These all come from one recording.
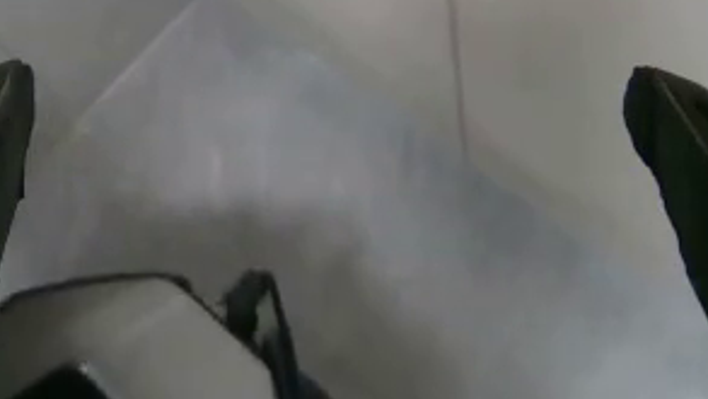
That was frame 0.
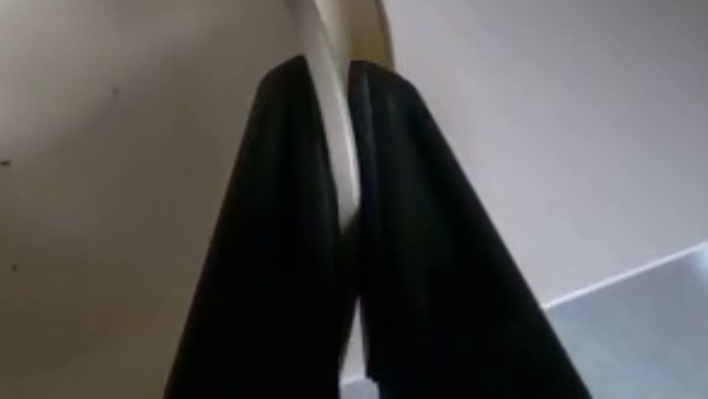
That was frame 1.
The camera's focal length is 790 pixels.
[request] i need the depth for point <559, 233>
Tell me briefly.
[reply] Along the camera's viewing axis, point <559, 233> is 19.7 centimetres out.
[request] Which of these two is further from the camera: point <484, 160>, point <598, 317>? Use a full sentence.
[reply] Looking at point <484, 160> and point <598, 317>, the one further back is point <598, 317>.
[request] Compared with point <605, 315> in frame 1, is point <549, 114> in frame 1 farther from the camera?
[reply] No.
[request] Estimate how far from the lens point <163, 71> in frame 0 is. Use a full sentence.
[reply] Point <163, 71> in frame 0 appears at a camera distance of 100.1 centimetres.
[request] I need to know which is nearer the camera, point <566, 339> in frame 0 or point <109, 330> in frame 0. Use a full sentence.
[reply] Comparing how far point <566, 339> in frame 0 and point <109, 330> in frame 0 are from the camera, the nearer is point <109, 330> in frame 0.
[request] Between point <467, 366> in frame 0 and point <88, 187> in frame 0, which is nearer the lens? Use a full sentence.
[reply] Between point <467, 366> in frame 0 and point <88, 187> in frame 0, the nearer to the camera turns out to be point <467, 366> in frame 0.
